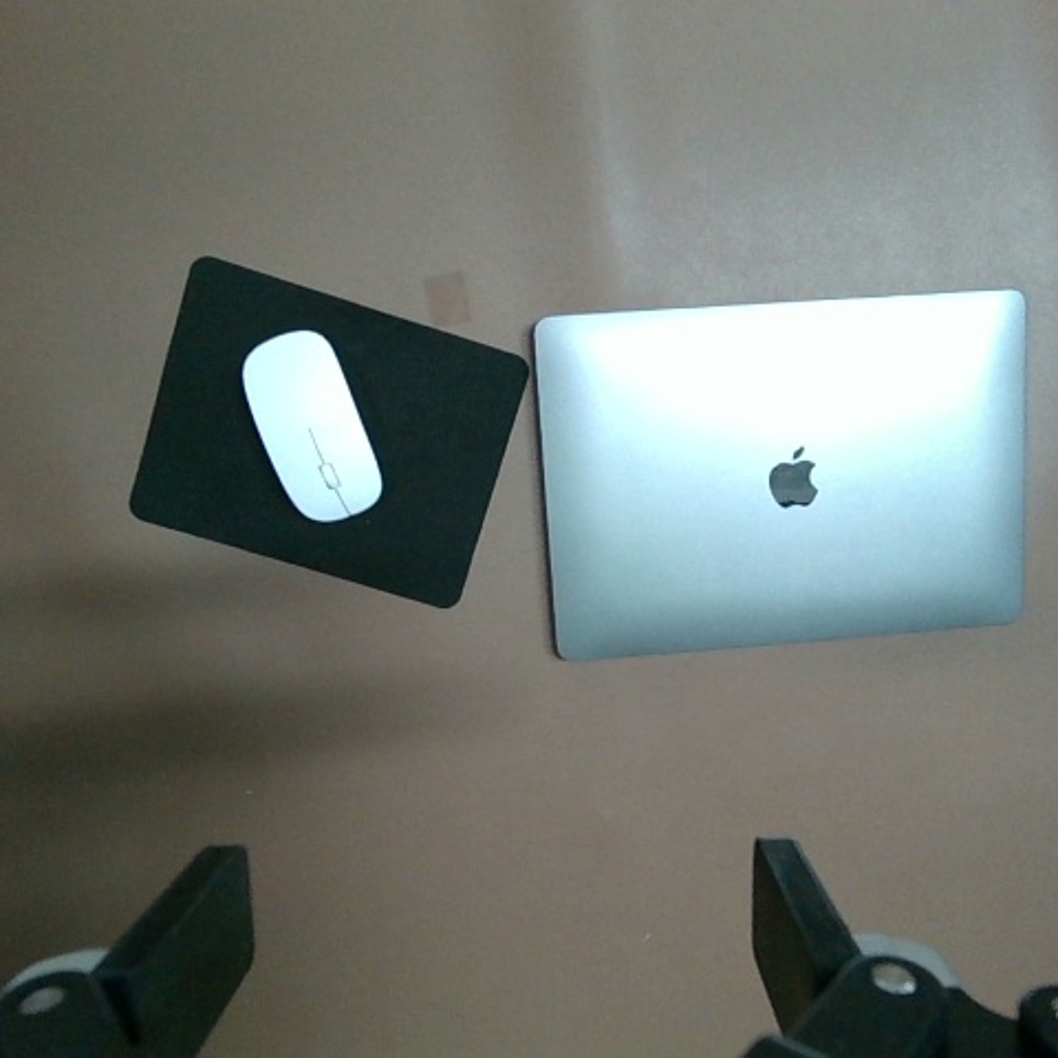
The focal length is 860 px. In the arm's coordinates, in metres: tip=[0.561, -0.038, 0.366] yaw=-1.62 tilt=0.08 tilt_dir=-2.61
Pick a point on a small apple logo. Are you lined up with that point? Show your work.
Small apple logo: at (790, 483)
Where the gripper would land: (515, 545)
Gap right in the image ≈ 0.170 m
Gap up in the image ≈ 0.034 m
Image right, in the arm's axes = (cos(yaw), sin(yaw)) = (cos(-1.62), sin(-1.62)) = (-0.049, -0.999)
Image up, in the arm's axes = (-sin(yaw), cos(yaw)) = (0.999, -0.049)
Move = gap right × image right + gap up × image up = 0.170 × (-0.049, -0.999) + 0.034 × (0.999, -0.049) = (0.026, -0.171) m
Target = tip + move = (0.561, -0.038) + (0.026, -0.171) = (0.587, -0.209) m
Distance to move = √(0.026² + (-0.171)²) = 0.173 m
Lined up (within 0.02 m)? 0.173 ≥ 0.02, so no
